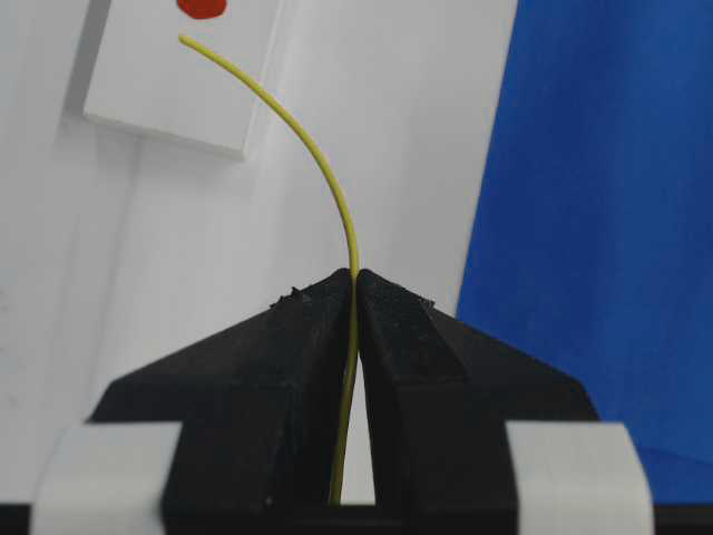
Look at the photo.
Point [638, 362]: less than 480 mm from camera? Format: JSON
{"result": true}

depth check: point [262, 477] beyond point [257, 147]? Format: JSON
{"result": false}

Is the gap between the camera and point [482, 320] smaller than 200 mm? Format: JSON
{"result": false}

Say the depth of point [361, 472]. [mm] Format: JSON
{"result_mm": 260}

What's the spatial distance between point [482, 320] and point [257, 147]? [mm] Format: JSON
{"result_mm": 108}

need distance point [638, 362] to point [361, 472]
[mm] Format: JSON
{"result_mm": 117}

